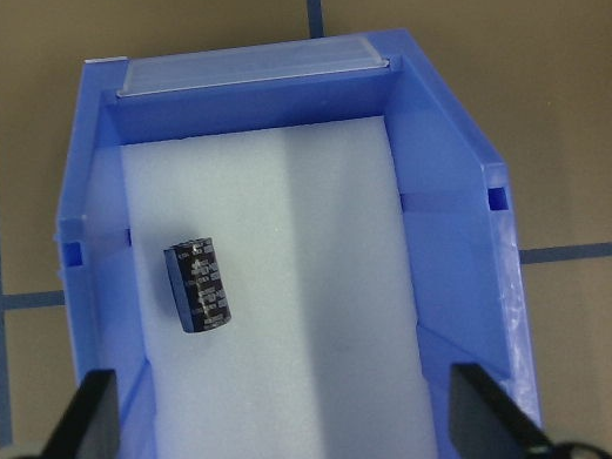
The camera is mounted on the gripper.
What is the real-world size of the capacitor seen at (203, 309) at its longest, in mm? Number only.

55

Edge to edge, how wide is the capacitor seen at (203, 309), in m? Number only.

0.03

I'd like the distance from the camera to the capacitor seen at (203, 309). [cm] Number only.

34

